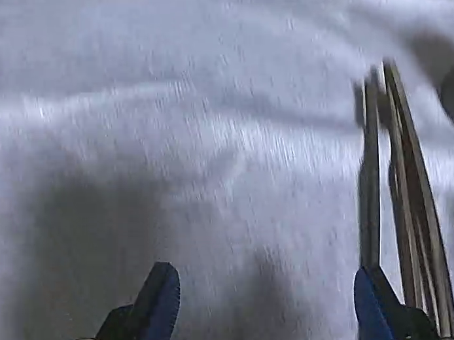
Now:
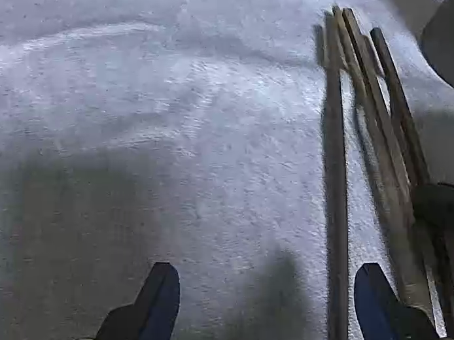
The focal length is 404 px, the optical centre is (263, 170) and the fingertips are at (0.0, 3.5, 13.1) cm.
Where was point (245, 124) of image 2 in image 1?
[278, 185]
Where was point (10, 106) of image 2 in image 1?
[59, 164]
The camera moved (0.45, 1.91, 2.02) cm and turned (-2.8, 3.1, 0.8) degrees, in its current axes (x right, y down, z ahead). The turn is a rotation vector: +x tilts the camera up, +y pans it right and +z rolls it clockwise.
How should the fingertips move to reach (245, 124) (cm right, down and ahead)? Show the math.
Match in image 1: (278, 185)
Lens distortion: small
Without the rotation = (278, 185) rotated by (2.8, -3.1, -0.8) degrees = (256, 165)
Disparity in y = 165 - 124 = 41 px
Pixels from centre = 165 - 170 = -5 px
Depth = (focal length * move down - pixels from centre * move ahead) / disparity = (404 * 1.91 - (-5) * 2.02) / 41 = (771.64 - (-10.1)) / 41 = 781.74 / 41 = 19.1 cm
Right of the camera = (x - centre x) * depth / focal length = (245 - 263) * 19.1 / 404 = -0.9 cm
Down from the camera = (y - centre y) * depth / focal length = (124 - 170) * 19.1 / 404 = -2.2 cm
From the fingertips = (right, down, depth) - fingertips = (-0.9, -2.2, 19.1) - (0.0, 3.5, 13.1) = (-0.9, -5.7, 6.0) cm
Is that point where the fingertips would close? no
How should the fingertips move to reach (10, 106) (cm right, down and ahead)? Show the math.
Match in image 1: (59, 164)
Lens distortion: too large to triangulate
Depth by eye ~ 16.5 cm
Right of the camera ~ -12.2 cm
Down from the camera ~ -3.1 cm
From the fingertips = (right, down, depth) - fingertips = (-12.2, -3.1, 16.5) - (0.0, 3.5, 13.1) = (-12.2, -6.6, 3.4) cm
Is that point where the fingertips would close? no
